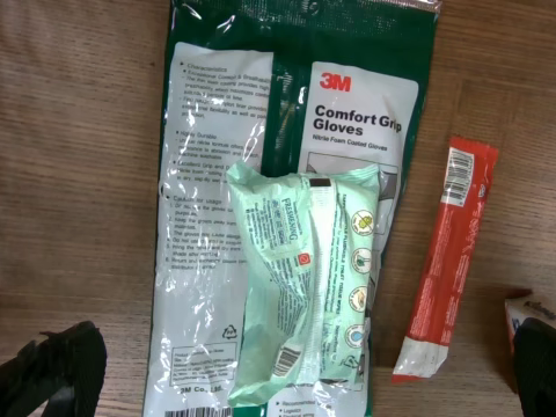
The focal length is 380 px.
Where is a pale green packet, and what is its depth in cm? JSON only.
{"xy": [302, 212], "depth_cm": 18.0}
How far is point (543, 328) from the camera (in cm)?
8.4
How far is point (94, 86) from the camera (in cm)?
19.8
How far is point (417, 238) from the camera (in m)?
0.231
